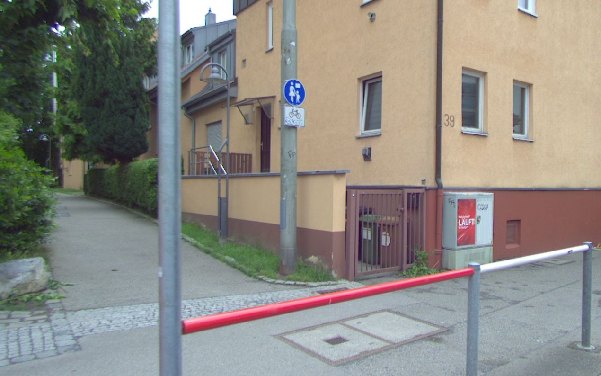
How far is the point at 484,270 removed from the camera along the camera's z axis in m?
8.18

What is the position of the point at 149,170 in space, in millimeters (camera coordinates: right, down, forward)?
(-4034, -462, 12976)

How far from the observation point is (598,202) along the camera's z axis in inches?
465

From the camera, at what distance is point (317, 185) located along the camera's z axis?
25.3 ft

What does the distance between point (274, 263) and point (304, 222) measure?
32.8 inches

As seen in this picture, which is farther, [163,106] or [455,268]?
[163,106]

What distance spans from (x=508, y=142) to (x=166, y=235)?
7.80 m

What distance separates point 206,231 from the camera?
11.2m

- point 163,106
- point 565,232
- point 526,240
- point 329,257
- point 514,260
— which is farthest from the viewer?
point 163,106

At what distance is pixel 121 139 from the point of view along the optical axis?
15.6 meters

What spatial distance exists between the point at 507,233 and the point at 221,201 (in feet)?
20.0

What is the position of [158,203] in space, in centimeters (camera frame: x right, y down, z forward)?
(-383, 41, 1312)

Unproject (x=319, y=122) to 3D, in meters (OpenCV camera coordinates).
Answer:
(0.48, -1.52, 11.44)

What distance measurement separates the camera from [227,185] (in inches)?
418

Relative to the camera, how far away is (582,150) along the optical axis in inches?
448

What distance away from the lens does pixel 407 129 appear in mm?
9009

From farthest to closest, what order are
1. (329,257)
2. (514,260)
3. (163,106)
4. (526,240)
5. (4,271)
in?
(163,106) > (526,240) > (514,260) > (329,257) > (4,271)

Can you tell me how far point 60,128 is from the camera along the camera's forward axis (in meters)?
20.5

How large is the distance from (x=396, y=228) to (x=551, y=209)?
4680mm

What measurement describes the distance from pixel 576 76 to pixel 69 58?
1100 cm

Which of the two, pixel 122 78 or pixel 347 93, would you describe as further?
pixel 122 78

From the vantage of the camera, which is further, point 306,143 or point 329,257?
point 306,143

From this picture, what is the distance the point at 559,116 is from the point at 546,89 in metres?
0.93
